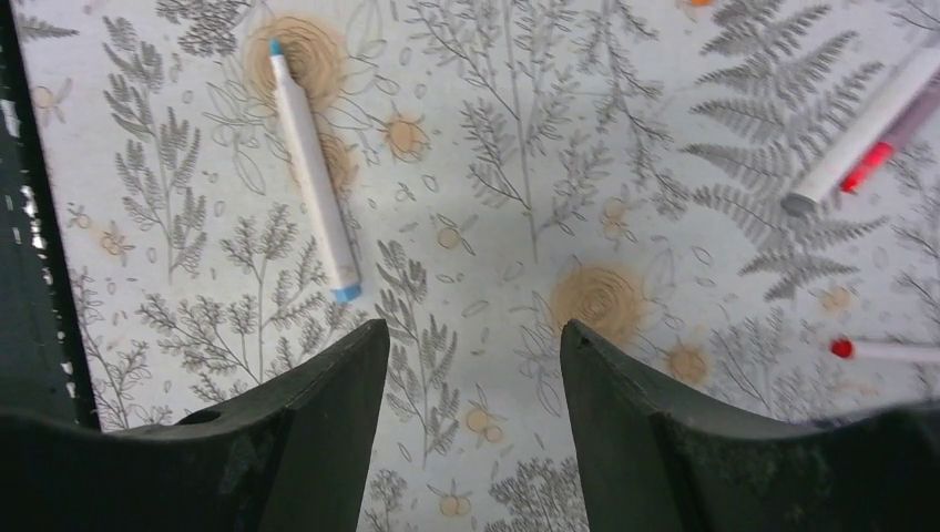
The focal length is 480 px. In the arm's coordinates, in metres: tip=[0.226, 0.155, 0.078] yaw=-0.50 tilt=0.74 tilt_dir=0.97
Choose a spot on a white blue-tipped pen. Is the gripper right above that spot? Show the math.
White blue-tipped pen: pixel (295, 113)
Going straight down, the gripper lands at: (460, 289)
Offset right in the image: about -0.067 m
Offset up in the image: about 0.077 m
Image right, in the arm's axes = (cos(yaw), sin(yaw)) = (cos(-0.50), sin(-0.50)) = (0.878, -0.479)
Image up, in the arm's axes = (-sin(yaw), cos(yaw)) = (0.479, 0.878)
Move = offset right * image right + offset up * image up = -0.067 * (0.878, -0.479) + 0.077 * (0.479, 0.878) = (-0.022, 0.100) m
Goal = tip + move = (0.226, 0.155) + (-0.022, 0.100) = (0.204, 0.255) m
Distance to move = sqrt((-0.022)^2 + 0.100^2) = 0.102 m
Lined up (within 0.02 m)? 0.102 >= 0.02, so no
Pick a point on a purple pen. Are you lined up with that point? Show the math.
Purple pen: pixel (896, 143)
Going straight down, the gripper lands at: (460, 289)
Offset right in the image: about 0.198 m
Offset up in the image: about 0.065 m
Image right, in the arm's axes = (cos(yaw), sin(yaw)) = (cos(-0.50), sin(-0.50)) = (0.878, -0.479)
Image up, in the arm's axes = (-sin(yaw), cos(yaw)) = (0.479, 0.878)
Move = offset right * image right + offset up * image up = 0.198 * (0.878, -0.479) + 0.065 * (0.479, 0.878) = (0.205, -0.038) m
Goal = tip + move = (0.226, 0.155) + (0.205, -0.038) = (0.431, 0.117) m
Distance to move = sqrt(0.205^2 + (-0.038)^2) = 0.208 m
Lined up (within 0.02 m)? 0.208 >= 0.02, so no
